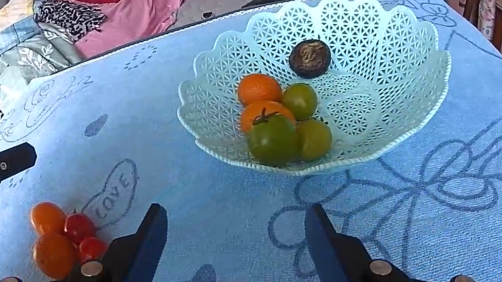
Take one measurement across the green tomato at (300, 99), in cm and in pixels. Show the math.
Real size ≈ 2.9 cm
Edges: (289, 86), (313, 113)
Size in the image = √((313 − 289)² + (113 − 86)²) = 36 px
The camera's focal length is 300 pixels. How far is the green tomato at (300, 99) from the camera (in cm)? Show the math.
Distance from the camera = focal length × real size ÷ size in the image = 300 × 2.9 ÷ 36 = 24.2 cm
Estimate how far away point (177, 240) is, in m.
0.207
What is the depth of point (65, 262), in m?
0.192
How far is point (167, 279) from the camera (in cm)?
18.6
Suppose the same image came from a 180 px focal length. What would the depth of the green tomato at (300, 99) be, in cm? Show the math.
Distance from the camera = focal length × real size ÷ size in the image = 180 × 2.9 ÷ 36 = 14.5 cm
